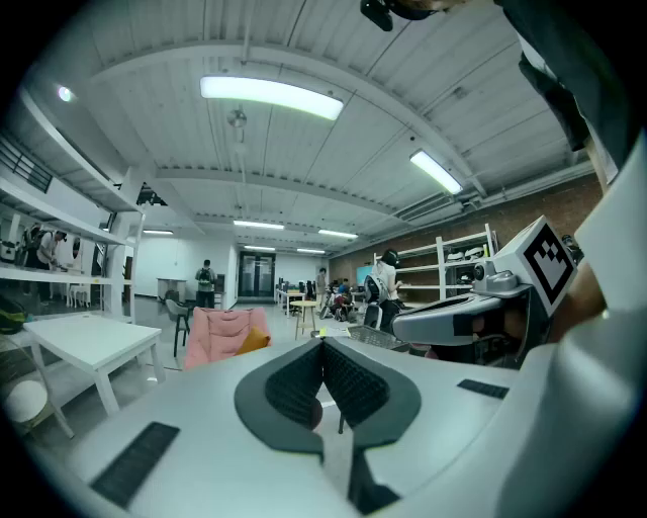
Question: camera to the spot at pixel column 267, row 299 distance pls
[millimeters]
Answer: 5693 mm from the camera.

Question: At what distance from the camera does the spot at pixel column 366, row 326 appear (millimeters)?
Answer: Somewhere near 1564 mm.

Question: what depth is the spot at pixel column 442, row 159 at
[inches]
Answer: The spot at pixel column 442, row 159 sits about 69.0 in away.

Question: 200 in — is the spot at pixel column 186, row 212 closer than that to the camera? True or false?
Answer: True

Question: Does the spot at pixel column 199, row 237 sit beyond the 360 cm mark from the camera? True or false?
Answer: True

